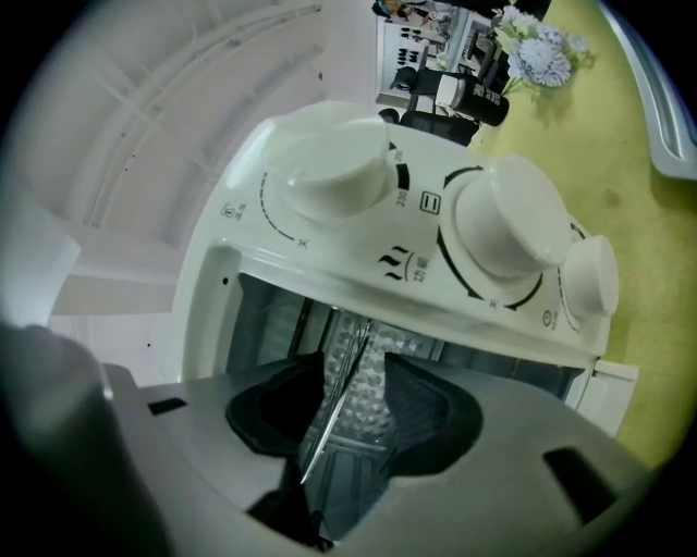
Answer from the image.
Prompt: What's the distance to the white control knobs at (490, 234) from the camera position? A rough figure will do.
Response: 0.04 m.

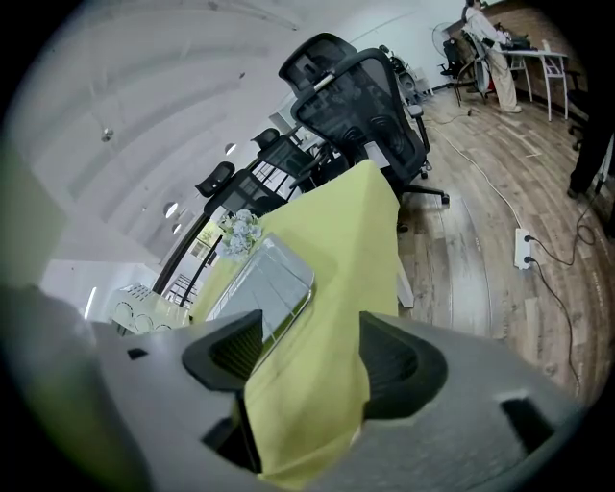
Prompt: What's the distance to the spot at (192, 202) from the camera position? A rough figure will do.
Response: 4.54 m.

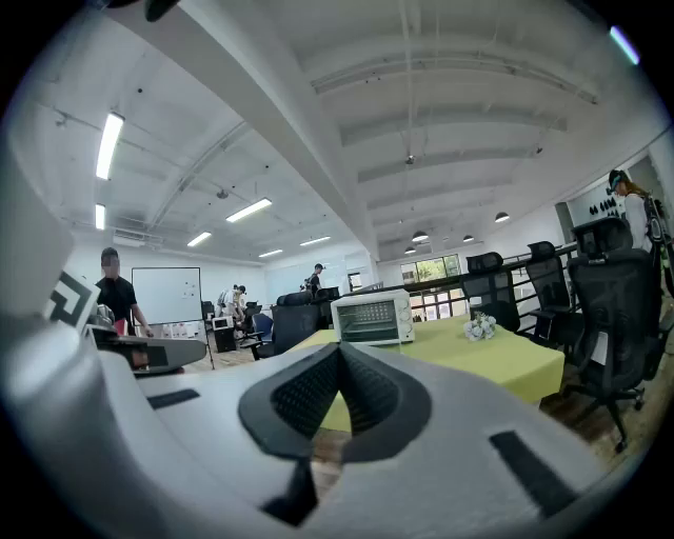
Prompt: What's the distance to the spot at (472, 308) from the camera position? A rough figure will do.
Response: 0.74 m.

